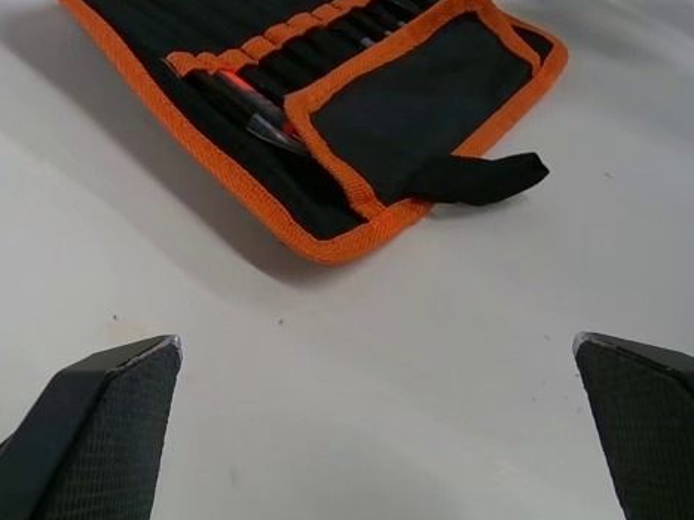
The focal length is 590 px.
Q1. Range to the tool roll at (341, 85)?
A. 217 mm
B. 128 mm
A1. A. 217 mm

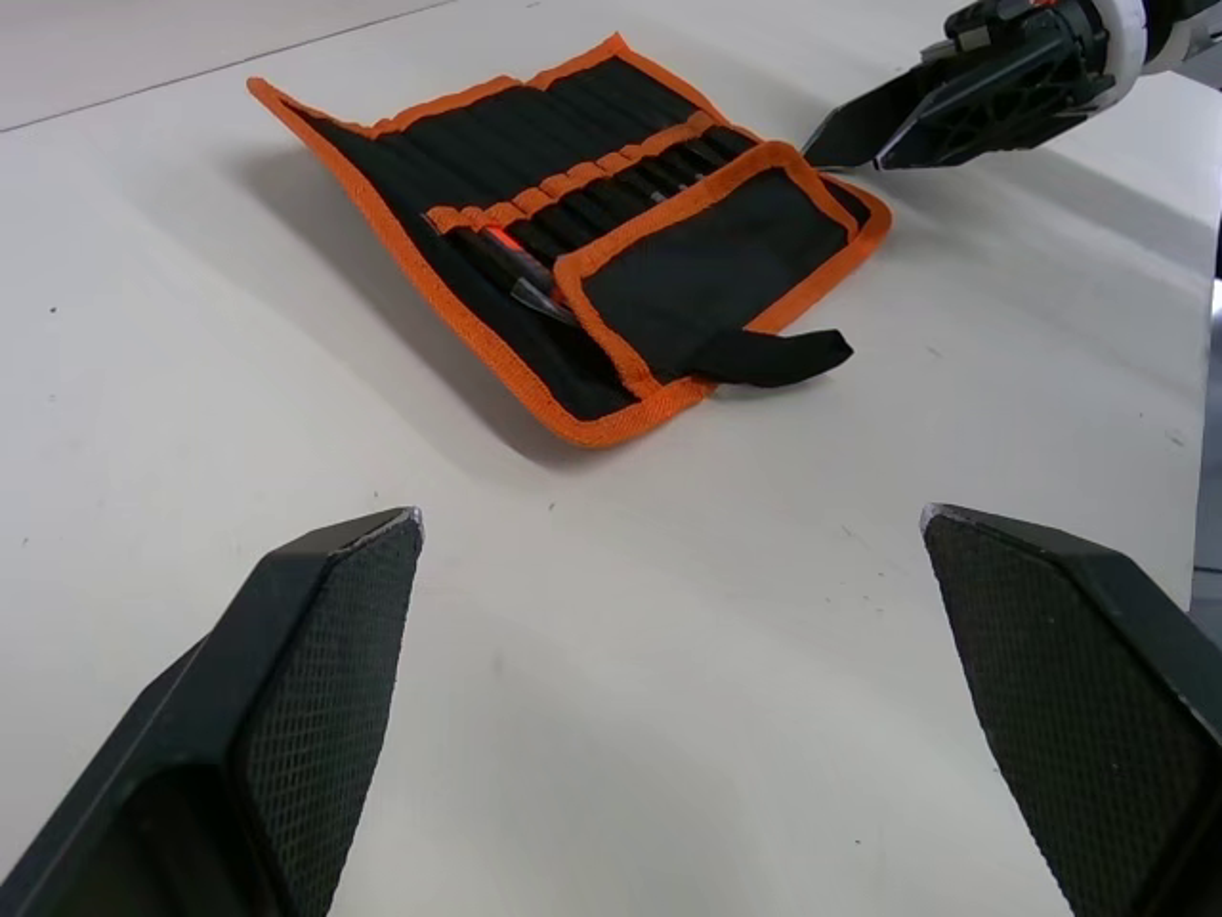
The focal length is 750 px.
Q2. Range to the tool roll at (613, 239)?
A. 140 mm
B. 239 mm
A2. B. 239 mm

